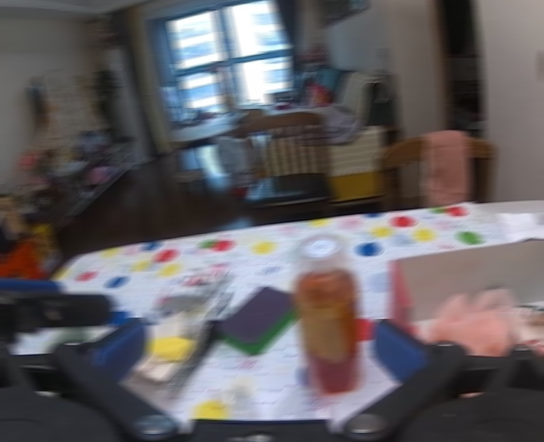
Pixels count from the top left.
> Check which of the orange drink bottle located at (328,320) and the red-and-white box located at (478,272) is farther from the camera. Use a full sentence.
Measured from the camera, the farther of the orange drink bottle located at (328,320) and the red-and-white box located at (478,272) is the red-and-white box.
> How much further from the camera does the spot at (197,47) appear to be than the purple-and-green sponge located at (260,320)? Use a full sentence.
Along the optical axis, the spot at (197,47) is offset behind the purple-and-green sponge located at (260,320) by 397.7 centimetres.
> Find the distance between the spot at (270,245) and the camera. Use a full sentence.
The range from the camera to the spot at (270,245) is 67.6 centimetres.
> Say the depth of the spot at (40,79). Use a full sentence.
Judging by eye, the spot at (40,79) is 281.4 centimetres from the camera.
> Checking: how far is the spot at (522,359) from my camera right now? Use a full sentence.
The picture puts the spot at (522,359) at a depth of 7.6 centimetres.
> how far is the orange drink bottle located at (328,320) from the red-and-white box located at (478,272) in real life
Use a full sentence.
Measured in 3D, the distance from the red-and-white box located at (478,272) to the orange drink bottle located at (328,320) is 22.5 centimetres.
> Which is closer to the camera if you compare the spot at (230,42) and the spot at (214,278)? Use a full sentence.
Of the two, the spot at (230,42) and the spot at (214,278), the one nearest the camera is the spot at (214,278).
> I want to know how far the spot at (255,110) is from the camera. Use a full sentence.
Judging by eye, the spot at (255,110) is 420.0 centimetres from the camera.
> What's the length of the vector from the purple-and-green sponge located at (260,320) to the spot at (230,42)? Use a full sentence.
distance from the purple-and-green sponge located at (260,320) to the spot at (230,42) is roughly 469.6 centimetres
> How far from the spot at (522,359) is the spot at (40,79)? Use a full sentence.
As the crow flies, the spot at (40,79) to the spot at (522,359) is 394.0 centimetres.
